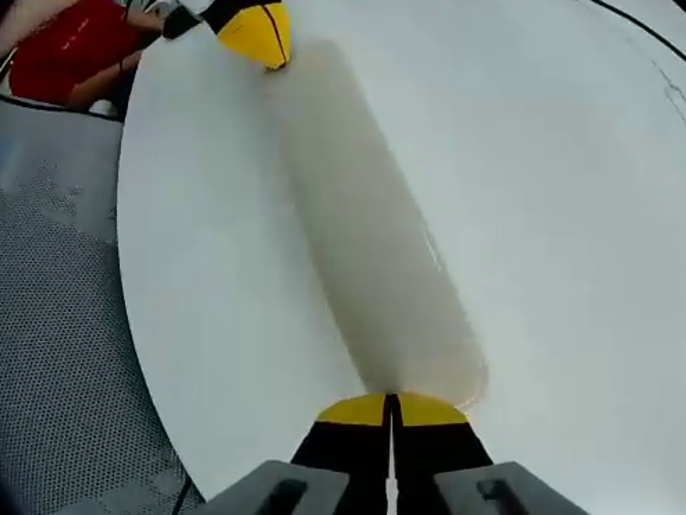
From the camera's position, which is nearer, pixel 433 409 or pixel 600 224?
pixel 433 409

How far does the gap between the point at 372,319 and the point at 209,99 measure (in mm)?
237

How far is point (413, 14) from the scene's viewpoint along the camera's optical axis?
194 millimetres

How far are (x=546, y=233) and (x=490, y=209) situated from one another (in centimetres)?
3.7

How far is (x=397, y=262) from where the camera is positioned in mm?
159

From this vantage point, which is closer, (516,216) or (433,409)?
(433,409)

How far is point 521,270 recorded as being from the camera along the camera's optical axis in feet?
0.465

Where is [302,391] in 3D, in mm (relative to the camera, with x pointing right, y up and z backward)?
(-25, -78, -158)

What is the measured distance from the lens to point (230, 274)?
181 millimetres

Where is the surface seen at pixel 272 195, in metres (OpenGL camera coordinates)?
(-0.046, 0.040, -0.184)

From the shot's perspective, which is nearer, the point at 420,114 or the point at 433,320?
the point at 433,320

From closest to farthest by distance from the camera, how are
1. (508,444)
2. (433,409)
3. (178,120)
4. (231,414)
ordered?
(433,409)
(508,444)
(231,414)
(178,120)

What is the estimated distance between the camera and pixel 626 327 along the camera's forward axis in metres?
0.116

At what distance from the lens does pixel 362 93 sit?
0.607 ft

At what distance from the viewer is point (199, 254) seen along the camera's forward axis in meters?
0.191

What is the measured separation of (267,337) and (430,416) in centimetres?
11.2

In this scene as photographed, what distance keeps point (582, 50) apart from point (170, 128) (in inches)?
15.72

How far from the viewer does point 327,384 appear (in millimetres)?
156

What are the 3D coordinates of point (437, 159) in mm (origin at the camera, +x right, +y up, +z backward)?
(56, 60, -164)

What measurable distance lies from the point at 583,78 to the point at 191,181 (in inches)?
13.15

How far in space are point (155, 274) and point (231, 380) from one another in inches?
4.15

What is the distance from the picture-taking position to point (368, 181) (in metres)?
0.171

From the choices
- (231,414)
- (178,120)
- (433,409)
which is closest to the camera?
(433,409)
